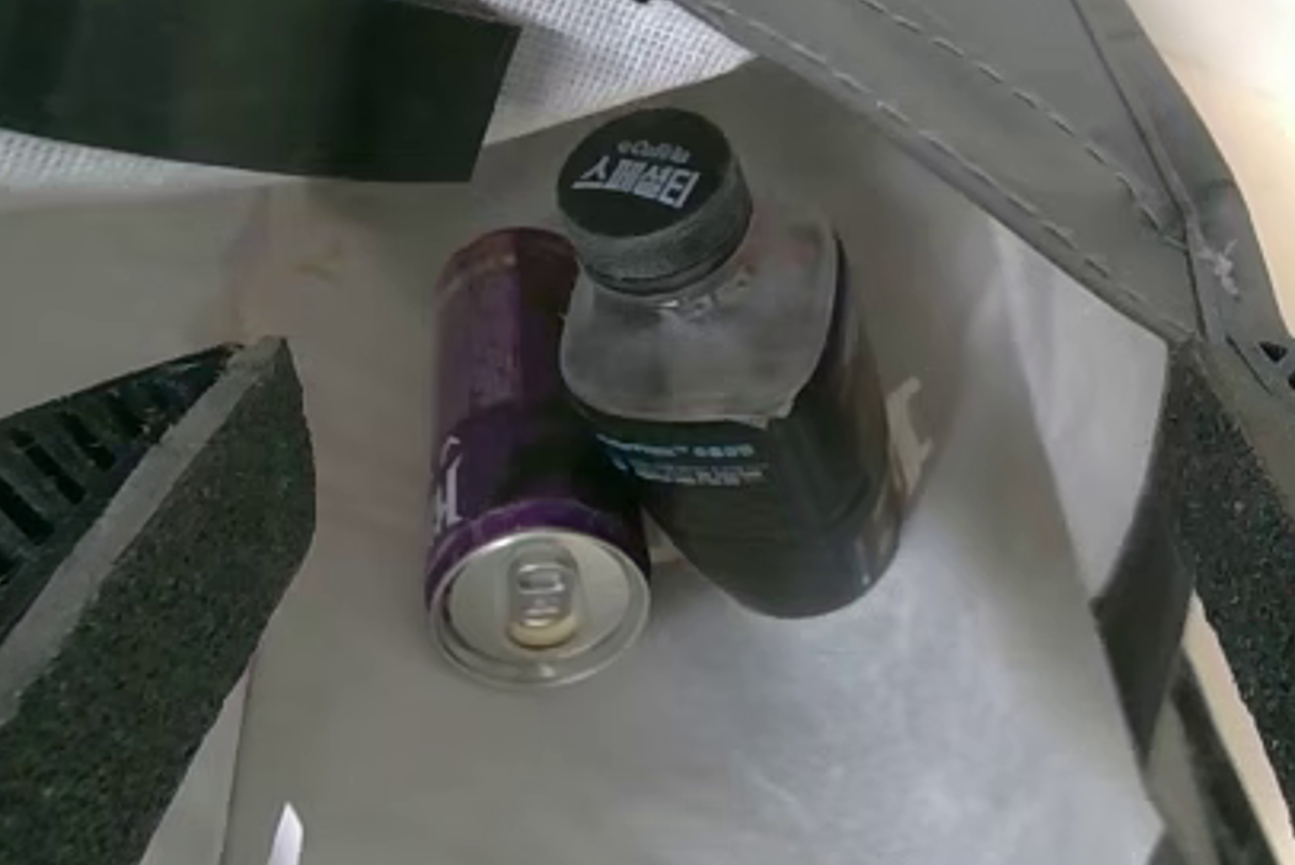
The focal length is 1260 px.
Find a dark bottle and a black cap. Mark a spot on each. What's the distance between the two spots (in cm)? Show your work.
Dark bottle: pixel (716, 352), depth ≈ 27.2 cm
Black cap: pixel (652, 193), depth ≈ 25.8 cm
Offset across the image ≈ 3.5 cm
Depth offset = 27.2 - 25.8 = 1.4 cm
Distance = √(offset across the image² + depth offset²) = √(3.5² + 1.4²) = 3.8 cm
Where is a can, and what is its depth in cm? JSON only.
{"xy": [540, 553], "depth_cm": 32.1}
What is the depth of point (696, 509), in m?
0.310
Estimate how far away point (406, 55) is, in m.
0.151
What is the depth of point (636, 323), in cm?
27.3
